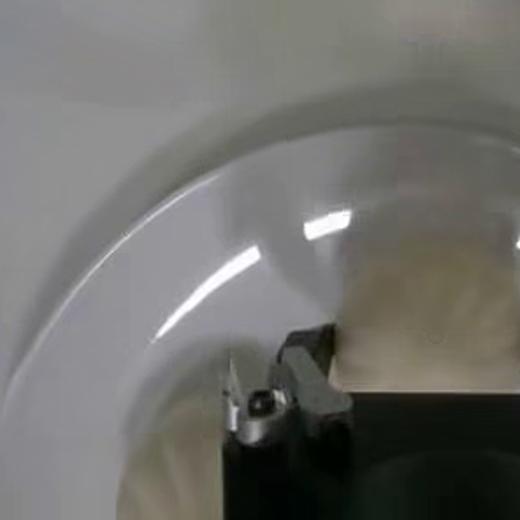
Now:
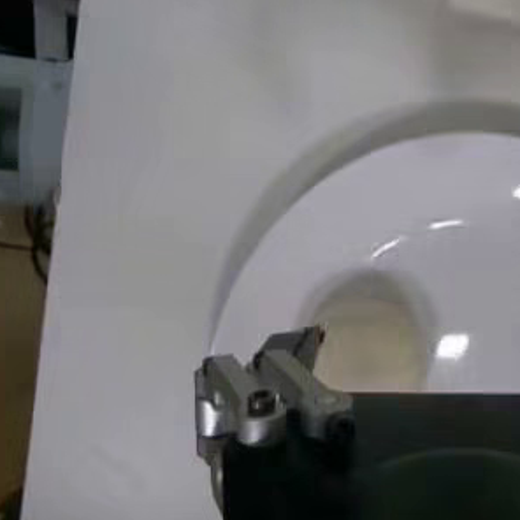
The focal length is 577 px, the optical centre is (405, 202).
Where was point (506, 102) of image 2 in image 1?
[437, 80]
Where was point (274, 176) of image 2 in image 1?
[91, 206]
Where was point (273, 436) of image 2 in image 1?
on the gripper
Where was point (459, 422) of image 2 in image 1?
on the gripper
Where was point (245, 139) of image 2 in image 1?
[41, 153]
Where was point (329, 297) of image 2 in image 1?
[181, 386]
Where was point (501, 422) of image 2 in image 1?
on the gripper
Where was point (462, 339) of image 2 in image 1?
hidden
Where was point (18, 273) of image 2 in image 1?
out of view
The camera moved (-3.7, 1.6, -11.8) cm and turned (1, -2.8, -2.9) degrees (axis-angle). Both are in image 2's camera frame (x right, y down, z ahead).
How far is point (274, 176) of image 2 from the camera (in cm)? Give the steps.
Match in image 1: (91, 206)
Lens distortion: small
Corrected for the turn = (91, 206) rotated by (-1, 2.8, 2.9) degrees = (127, 201)
Parallax in x = 127 - 274 = -147 px
Pixels from centre = 127 - 405 = -278 px
Depth = (focal length * move right - pixels from centre * move ahead) / parallax = (577 * (-3.7) - (-278) * (-11.8)) / (-147) = (-2134.9 - 3280.4) / (-147) = -5415.3 / (-147) = 36.8 cm
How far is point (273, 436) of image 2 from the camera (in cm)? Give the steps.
Match in image 1: it moves with the camera, so can't triangulate
Depth ≈ 14.2 cm
